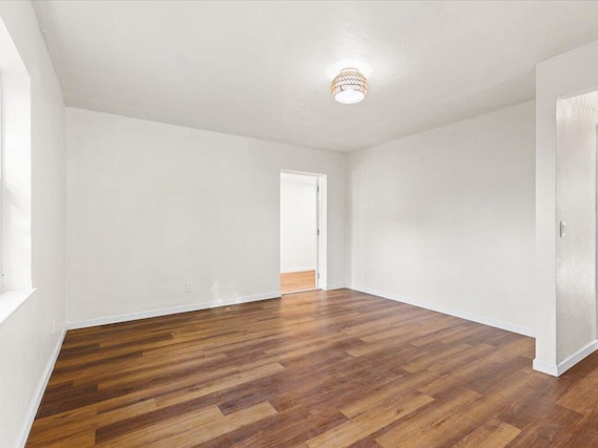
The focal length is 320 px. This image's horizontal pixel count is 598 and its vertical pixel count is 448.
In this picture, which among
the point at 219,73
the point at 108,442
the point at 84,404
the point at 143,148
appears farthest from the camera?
the point at 143,148

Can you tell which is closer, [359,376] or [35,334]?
[35,334]

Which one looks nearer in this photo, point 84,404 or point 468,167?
point 84,404

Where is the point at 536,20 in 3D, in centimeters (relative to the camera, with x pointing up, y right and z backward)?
(134, 156, -202)

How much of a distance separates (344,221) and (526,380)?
12.7 ft

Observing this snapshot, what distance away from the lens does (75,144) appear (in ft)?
12.2

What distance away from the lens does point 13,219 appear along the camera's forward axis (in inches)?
74.7

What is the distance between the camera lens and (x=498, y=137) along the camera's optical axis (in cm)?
358

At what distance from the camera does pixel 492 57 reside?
8.07 ft

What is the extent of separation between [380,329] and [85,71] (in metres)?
3.86

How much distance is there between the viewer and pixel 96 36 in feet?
7.60

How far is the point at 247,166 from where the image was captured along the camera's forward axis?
193 inches

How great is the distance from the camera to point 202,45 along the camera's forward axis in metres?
2.39

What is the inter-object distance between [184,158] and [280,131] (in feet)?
4.49

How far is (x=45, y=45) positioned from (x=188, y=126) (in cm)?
197

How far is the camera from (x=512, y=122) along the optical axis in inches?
136

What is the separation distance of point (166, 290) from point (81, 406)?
2125mm

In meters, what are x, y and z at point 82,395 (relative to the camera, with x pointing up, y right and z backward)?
(-1.22, -1.54, -2.32)

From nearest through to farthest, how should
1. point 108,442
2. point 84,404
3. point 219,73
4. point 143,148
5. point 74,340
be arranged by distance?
point 108,442, point 84,404, point 219,73, point 74,340, point 143,148

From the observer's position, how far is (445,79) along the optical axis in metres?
2.84

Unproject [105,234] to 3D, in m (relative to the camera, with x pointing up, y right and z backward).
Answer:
(-0.13, -2.30, -3.88)

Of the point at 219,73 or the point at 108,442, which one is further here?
the point at 219,73

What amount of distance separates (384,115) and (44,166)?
3350 mm
